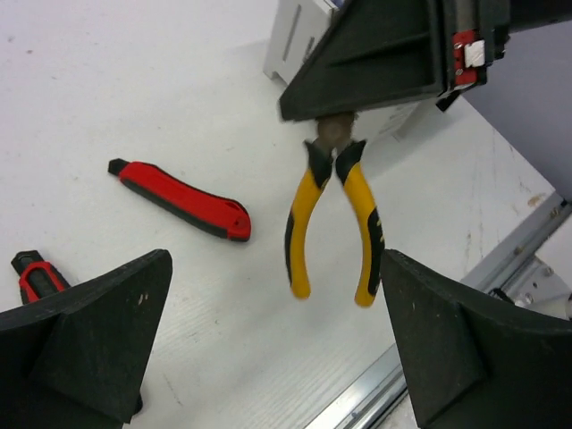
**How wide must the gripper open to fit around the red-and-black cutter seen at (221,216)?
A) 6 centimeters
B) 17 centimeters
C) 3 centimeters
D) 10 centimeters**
C)

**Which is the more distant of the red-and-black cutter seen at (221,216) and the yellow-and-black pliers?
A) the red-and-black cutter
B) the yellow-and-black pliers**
A)

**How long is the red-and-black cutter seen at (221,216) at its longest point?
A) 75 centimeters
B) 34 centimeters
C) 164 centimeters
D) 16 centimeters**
D)

